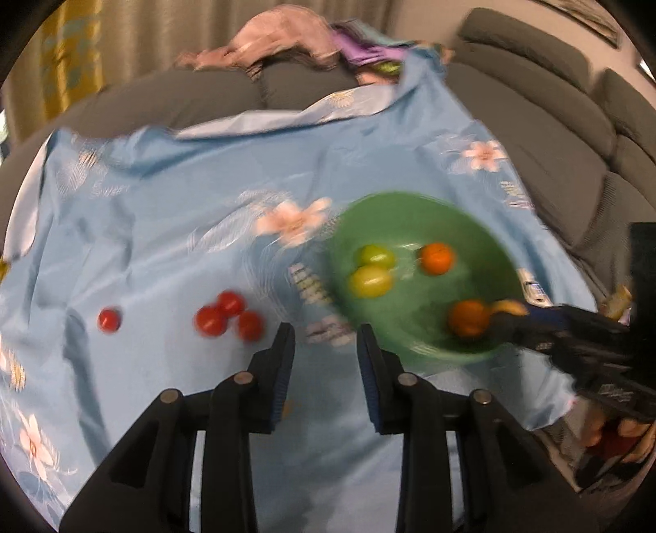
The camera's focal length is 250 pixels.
### How much extra distance from the camera does the surface at (186, 217) have compared with the surface at (483, 386)?
4.0 inches behind.

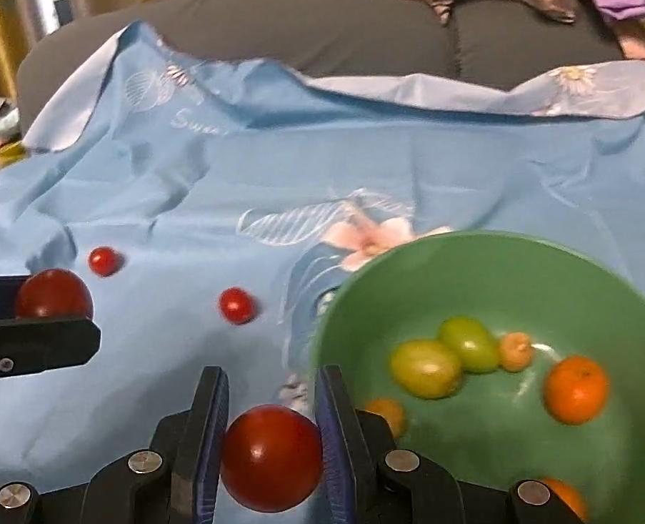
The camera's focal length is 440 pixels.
### How much extra distance from the camera does the surface at (197, 31) have compared with the surface at (331, 327)?
14.0 inches behind.

